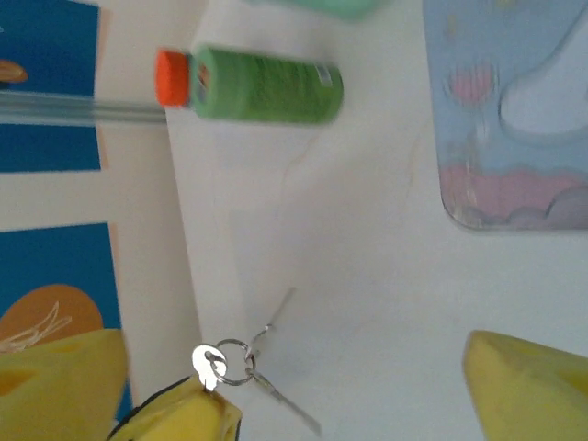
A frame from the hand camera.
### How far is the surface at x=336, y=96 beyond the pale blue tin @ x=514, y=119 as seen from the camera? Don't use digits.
seventeen centimetres

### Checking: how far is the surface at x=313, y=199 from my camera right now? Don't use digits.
thirty-three centimetres

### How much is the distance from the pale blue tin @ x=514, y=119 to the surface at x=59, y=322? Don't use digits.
seventy-four centimetres

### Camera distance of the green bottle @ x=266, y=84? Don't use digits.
twenty-five centimetres

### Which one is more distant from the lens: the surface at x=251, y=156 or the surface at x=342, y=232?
the surface at x=251, y=156

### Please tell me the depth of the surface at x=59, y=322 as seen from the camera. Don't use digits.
sixty-three centimetres

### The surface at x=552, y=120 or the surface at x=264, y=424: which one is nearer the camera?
the surface at x=552, y=120

